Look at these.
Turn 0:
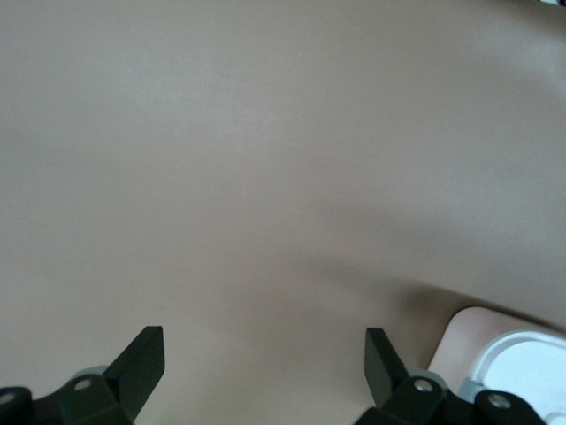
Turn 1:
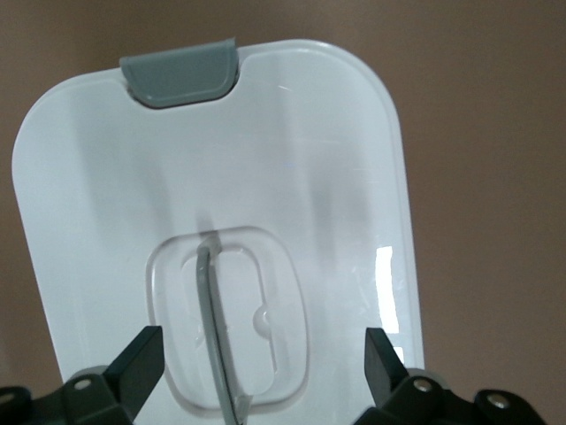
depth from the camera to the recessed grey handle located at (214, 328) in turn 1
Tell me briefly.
22.0 cm.

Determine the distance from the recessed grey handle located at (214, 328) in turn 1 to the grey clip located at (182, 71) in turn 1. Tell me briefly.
About 15.5 cm, straight-line.

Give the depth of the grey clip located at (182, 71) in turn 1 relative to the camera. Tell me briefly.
Roughly 18.5 cm from the viewpoint.

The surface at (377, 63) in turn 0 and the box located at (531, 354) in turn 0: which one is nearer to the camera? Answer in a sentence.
The box located at (531, 354) in turn 0 is the nearer one.

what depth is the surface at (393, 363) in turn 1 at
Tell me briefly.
About 11.9 cm.

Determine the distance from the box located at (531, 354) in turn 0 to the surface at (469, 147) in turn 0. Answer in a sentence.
It comes to 30.7 cm.

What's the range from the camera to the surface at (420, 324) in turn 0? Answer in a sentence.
The surface at (420, 324) in turn 0 sits about 59.6 cm away.

